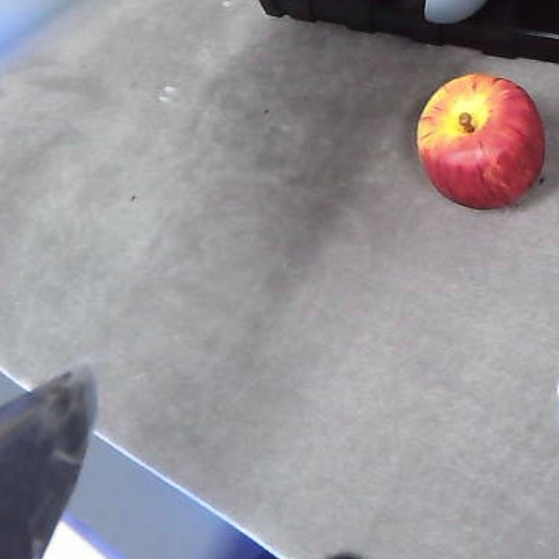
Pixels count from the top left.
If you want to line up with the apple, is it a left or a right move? right
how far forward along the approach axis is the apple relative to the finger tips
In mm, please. 238 millimeters
